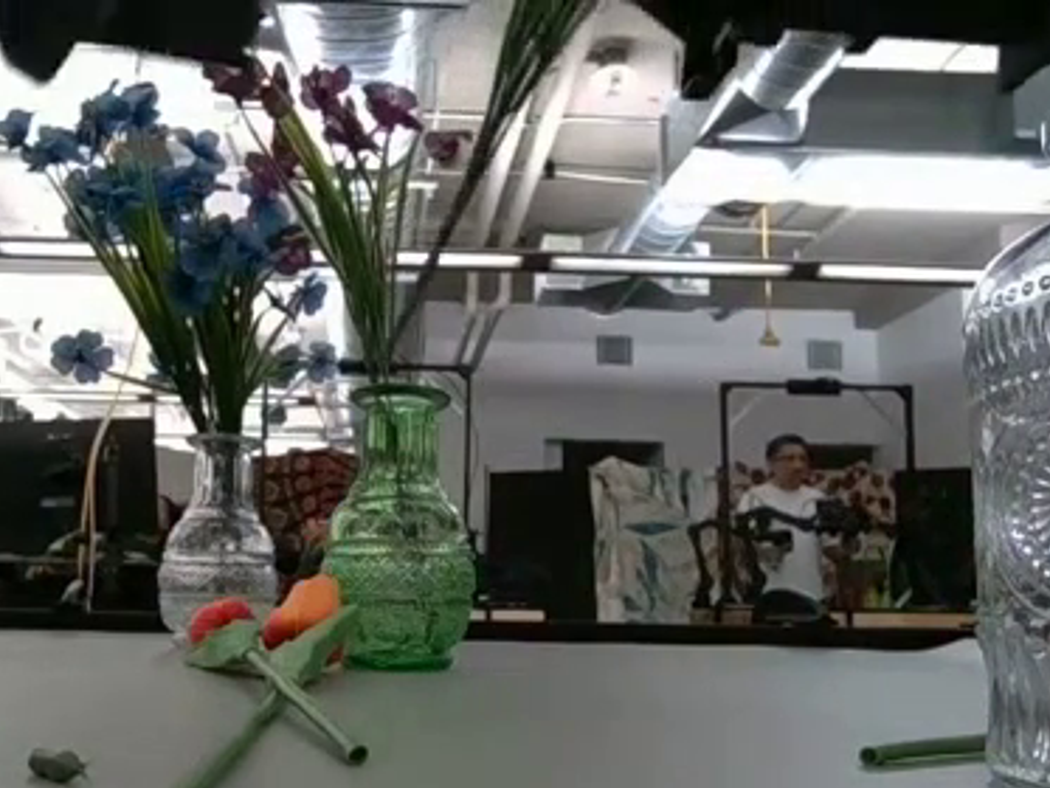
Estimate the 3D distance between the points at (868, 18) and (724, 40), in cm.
7.6
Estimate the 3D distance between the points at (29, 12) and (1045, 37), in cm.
42.1
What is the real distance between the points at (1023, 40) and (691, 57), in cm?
15.2
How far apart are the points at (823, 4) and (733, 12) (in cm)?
4.7
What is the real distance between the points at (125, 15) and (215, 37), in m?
0.033
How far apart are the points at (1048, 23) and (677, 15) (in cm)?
15.0
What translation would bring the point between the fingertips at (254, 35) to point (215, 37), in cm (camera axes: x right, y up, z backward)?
-1.6, 0.4, -0.9
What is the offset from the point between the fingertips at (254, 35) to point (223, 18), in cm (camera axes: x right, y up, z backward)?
-0.8, -0.3, 1.7
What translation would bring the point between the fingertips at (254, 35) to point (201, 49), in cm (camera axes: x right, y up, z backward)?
-2.1, -0.1, -0.8
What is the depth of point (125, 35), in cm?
33.1
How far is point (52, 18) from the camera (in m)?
0.328
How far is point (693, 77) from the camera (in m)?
0.465
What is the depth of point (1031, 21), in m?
0.391
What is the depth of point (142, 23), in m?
0.332
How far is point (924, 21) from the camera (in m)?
0.398
